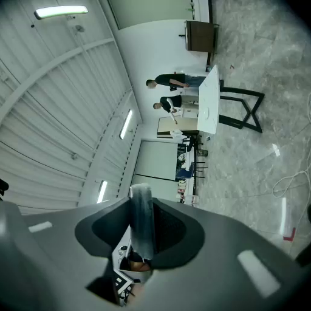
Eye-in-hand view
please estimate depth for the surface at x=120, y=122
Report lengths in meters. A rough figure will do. 3.09 m
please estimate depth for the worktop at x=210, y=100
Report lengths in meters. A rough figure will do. 0.93 m
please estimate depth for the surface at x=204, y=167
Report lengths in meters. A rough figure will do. 2.93 m
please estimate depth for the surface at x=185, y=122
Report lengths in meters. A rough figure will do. 4.01 m
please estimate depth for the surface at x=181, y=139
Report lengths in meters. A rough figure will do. 3.80 m
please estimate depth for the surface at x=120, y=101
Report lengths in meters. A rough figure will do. 2.84 m
